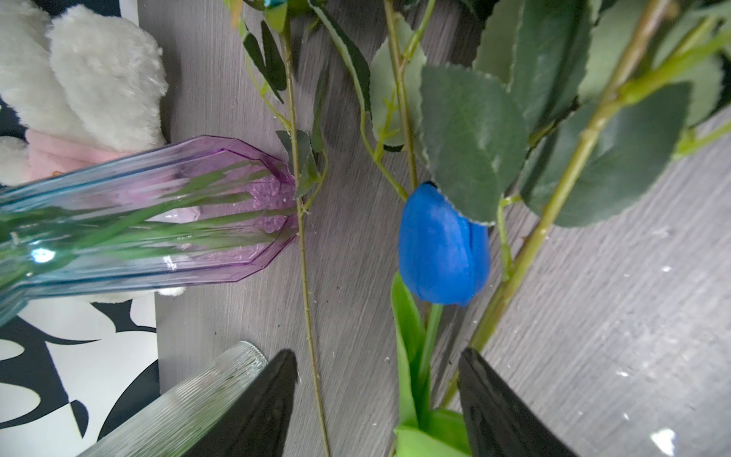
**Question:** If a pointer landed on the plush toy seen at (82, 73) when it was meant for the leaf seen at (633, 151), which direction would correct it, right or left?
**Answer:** right

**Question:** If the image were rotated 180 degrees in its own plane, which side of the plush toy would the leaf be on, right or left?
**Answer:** left

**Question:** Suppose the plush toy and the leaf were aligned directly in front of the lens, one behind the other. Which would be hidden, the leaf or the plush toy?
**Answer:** the plush toy

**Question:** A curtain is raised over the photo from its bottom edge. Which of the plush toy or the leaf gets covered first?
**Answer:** the leaf

